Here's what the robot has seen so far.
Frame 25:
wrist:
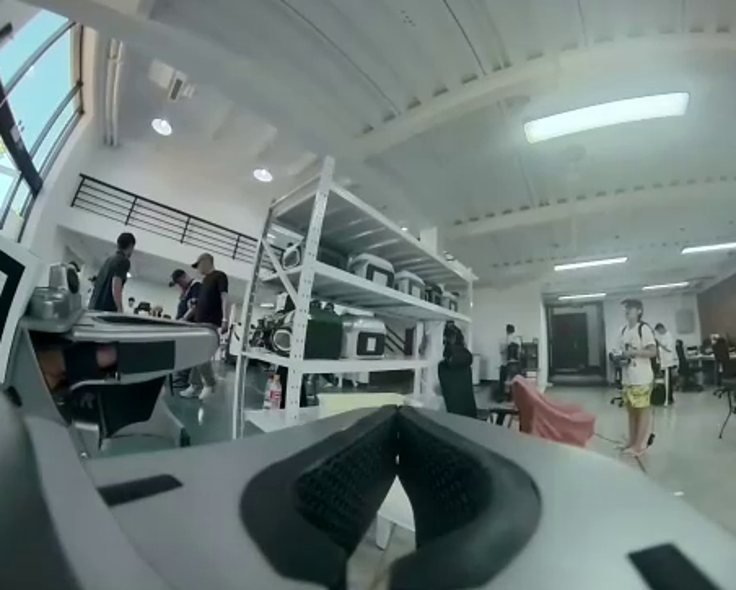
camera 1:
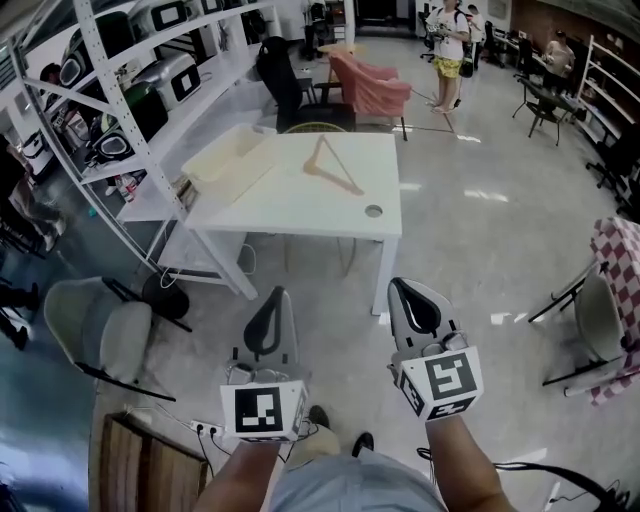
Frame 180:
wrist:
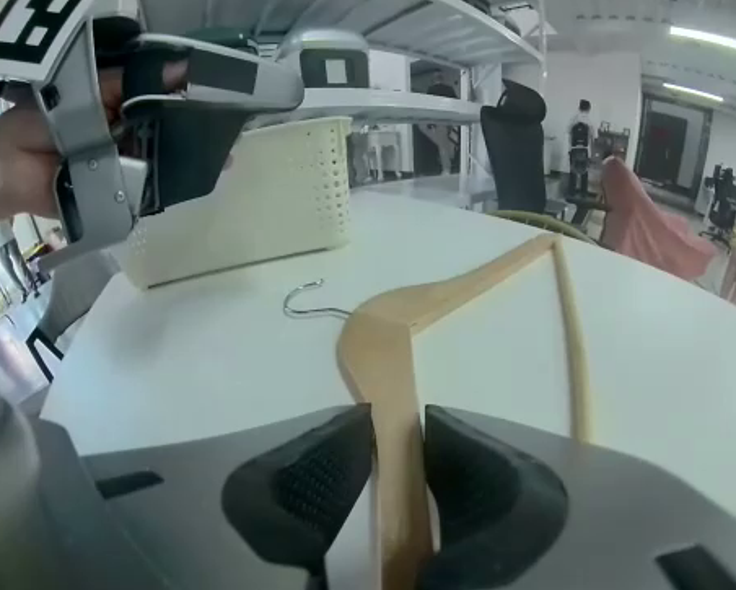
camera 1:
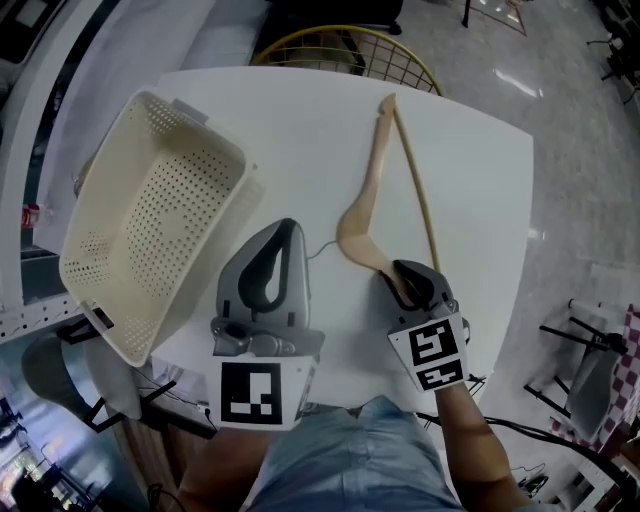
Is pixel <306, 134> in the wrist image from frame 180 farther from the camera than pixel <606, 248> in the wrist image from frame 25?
No.
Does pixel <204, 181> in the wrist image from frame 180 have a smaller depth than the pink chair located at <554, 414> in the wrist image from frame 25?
Yes.
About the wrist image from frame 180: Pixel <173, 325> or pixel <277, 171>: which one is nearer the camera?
pixel <173, 325>
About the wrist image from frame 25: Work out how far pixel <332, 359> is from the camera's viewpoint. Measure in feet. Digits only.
4.0
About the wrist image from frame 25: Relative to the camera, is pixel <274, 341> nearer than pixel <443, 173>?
Yes.
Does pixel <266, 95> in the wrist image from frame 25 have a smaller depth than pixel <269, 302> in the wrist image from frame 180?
No.
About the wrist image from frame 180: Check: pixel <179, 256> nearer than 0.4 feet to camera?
No.
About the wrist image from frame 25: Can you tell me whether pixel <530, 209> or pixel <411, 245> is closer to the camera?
pixel <411, 245>
